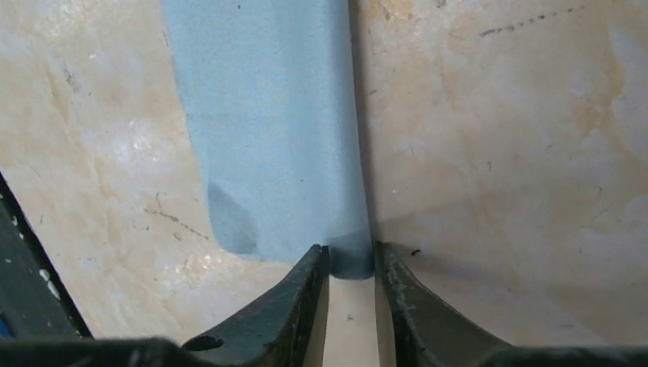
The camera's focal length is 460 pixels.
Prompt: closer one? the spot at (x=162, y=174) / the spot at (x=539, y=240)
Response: the spot at (x=539, y=240)

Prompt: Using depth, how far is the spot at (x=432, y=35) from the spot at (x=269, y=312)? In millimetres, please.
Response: around 81 mm

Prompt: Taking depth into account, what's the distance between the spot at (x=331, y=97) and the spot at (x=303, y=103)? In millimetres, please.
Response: around 11 mm

